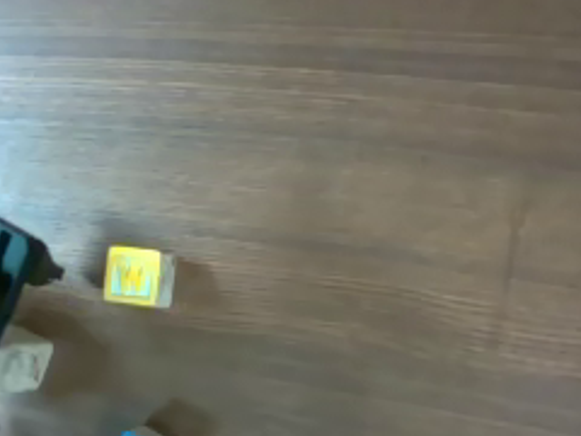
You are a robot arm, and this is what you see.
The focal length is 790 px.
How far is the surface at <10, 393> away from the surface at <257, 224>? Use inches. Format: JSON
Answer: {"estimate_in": 7.1}
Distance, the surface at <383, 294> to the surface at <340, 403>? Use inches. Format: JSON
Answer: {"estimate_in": 2.5}
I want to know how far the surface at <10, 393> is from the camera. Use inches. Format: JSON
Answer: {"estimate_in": 17.7}
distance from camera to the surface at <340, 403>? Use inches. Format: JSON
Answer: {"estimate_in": 16.6}
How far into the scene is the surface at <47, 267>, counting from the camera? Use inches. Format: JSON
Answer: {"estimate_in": 14.8}
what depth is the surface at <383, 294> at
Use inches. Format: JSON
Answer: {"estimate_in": 16.8}
